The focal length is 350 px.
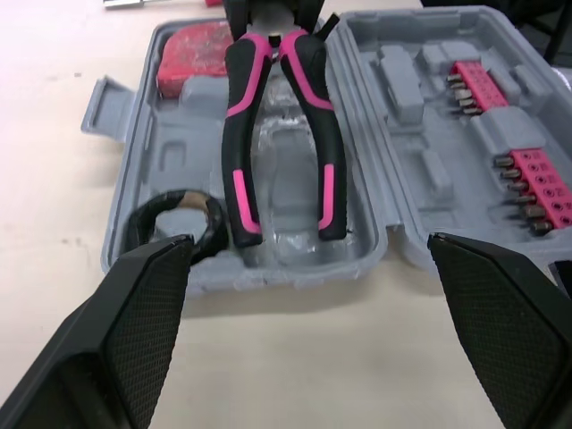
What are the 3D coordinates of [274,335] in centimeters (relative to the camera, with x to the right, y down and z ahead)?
(-0.4, 4.7, 13.7)

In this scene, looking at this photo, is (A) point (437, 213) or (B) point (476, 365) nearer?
(B) point (476, 365)

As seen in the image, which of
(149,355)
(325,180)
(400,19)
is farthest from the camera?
(400,19)

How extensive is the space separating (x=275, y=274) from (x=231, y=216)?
0.098ft

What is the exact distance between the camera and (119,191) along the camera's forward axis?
164 millimetres

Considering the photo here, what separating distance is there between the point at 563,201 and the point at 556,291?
0.122 meters

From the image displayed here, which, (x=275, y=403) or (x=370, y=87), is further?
(x=370, y=87)

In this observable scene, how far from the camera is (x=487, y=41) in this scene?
23.9 centimetres

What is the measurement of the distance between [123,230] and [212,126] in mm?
76

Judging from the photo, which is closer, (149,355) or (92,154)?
(149,355)

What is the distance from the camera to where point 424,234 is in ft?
0.488

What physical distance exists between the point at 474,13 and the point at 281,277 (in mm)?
230

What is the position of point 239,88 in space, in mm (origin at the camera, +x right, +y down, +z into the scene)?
(-21, -56, 156)

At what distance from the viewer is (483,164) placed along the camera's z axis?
0.177 m

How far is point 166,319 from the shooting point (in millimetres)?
79

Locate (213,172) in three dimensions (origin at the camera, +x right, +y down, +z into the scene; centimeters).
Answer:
(-3.7, -2.2, 18.0)

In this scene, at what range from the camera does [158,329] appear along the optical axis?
0.074 metres

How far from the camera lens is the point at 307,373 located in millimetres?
129

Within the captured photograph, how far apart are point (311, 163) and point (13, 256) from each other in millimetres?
150

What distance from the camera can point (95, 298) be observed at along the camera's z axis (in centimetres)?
6.3

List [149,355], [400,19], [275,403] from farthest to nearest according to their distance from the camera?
[400,19] → [275,403] → [149,355]

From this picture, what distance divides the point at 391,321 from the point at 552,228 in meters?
0.086

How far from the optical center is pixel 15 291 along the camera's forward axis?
0.154 metres
